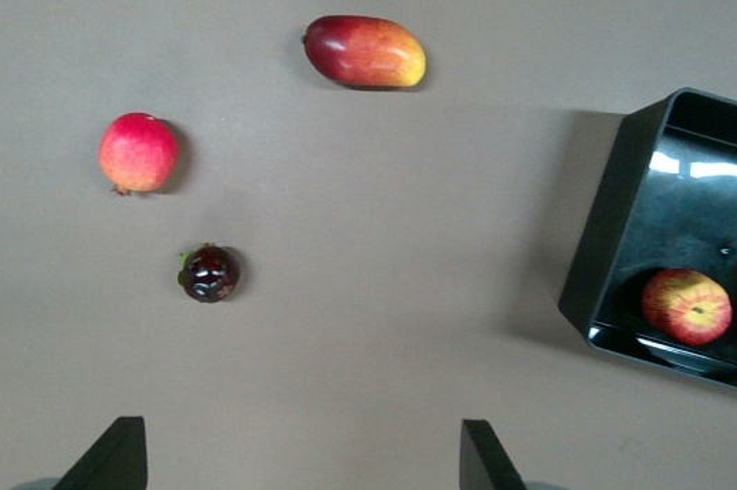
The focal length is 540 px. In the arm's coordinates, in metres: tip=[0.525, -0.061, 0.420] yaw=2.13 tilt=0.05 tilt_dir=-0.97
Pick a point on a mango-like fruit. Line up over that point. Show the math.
Mango-like fruit: at (354, 50)
Going straight down, the gripper lands at: (345, 267)
Offset right in the image ≈ 0.015 m
Offset up in the image ≈ 0.215 m
Image right, in the arm's axes = (cos(yaw), sin(yaw)) = (cos(2.13), sin(2.13)) = (-0.531, 0.848)
Image up, in the arm's axes = (-sin(yaw), cos(yaw)) = (-0.848, -0.531)
Move = offset right × image right + offset up × image up = 0.015 × (-0.531, 0.848) + 0.215 × (-0.848, -0.531) = (-0.190, -0.101) m
Target = tip + move = (0.525, -0.061) + (-0.190, -0.101) = (0.335, -0.162) m
Distance to move = √((-0.190)² + (-0.101)²) = 0.215 m
Already lined up (within 0.02 m)? 0.215 ≥ 0.02, so no
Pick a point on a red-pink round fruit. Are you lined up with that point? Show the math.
Red-pink round fruit: at (141, 146)
Going straight down, the gripper lands at: (345, 267)
Offset right in the image ≈ -0.193 m
Offset up in the image ≈ 0.130 m
Image right, in the arm's axes = (cos(yaw), sin(yaw)) = (cos(2.13), sin(2.13)) = (-0.531, 0.848)
Image up, in the arm's axes = (-sin(yaw), cos(yaw)) = (-0.848, -0.531)
Move = offset right × image right + offset up × image up = -0.193 × (-0.531, 0.848) + 0.130 × (-0.848, -0.531) = (-0.008, -0.233) m
Target = tip + move = (0.525, -0.061) + (-0.008, -0.233) = (0.517, -0.294) m
Distance to move = √((-0.008)² + (-0.233)²) = 0.233 m
Lined up (within 0.02 m)? 0.233 ≥ 0.02, so no
